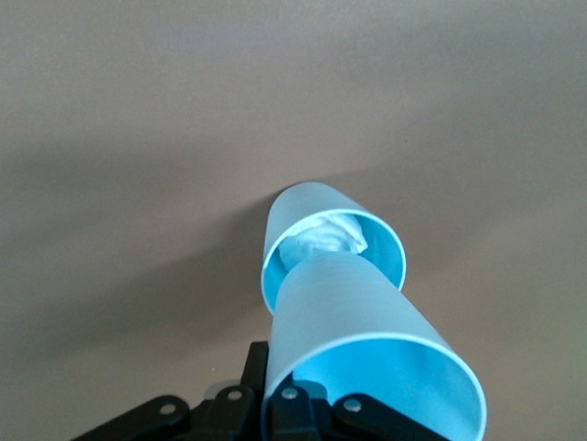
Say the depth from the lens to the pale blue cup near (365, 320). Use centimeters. 12.2 cm
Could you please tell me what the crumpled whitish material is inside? The farther blue cup
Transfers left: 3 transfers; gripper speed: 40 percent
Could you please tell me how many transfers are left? There are 3 transfers left.
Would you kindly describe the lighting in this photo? The lighting is dim and uneven, with soft shadows across the surface.
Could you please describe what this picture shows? Two light blue cups are seen against a plain greyish surface, with black gripper parts at the bottom and crumpled whitish material in the farther cup.
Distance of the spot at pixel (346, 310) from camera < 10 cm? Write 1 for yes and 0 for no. 0
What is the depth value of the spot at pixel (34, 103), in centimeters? 22.1 cm
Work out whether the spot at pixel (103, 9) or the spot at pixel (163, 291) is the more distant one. the spot at pixel (163, 291)
